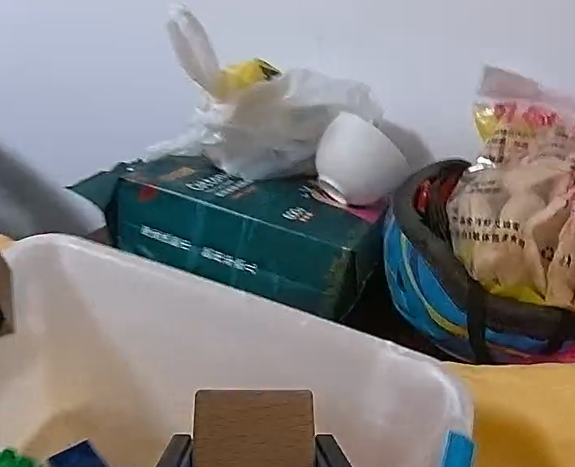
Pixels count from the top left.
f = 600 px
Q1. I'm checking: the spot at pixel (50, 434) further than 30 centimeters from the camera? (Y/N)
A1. Y.

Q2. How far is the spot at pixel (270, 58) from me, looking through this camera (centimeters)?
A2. 68.8 centimeters.

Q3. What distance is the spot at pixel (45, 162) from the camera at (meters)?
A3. 0.896 meters.

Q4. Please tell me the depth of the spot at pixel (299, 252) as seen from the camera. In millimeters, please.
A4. 537 millimeters.

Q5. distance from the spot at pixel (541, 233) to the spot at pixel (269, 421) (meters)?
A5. 0.379 meters.

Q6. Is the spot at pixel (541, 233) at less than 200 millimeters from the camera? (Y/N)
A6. N.

